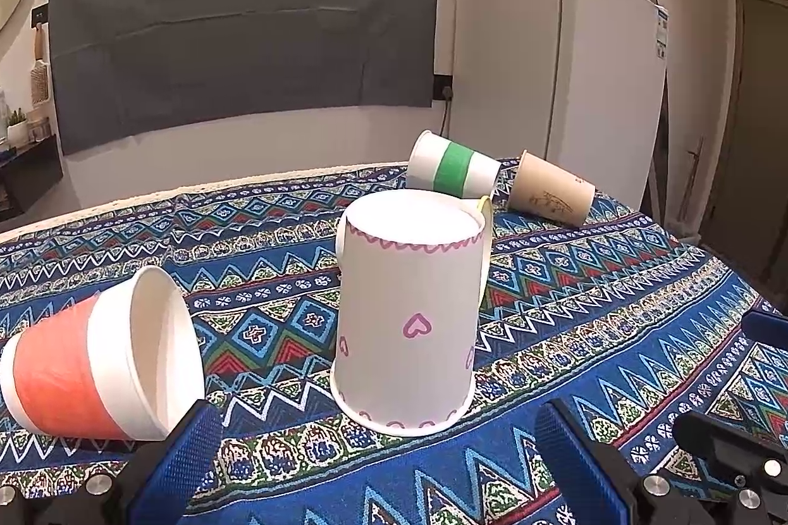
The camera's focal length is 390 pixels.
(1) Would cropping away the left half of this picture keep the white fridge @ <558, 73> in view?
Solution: Yes.
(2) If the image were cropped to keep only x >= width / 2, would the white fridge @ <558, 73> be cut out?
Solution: No.
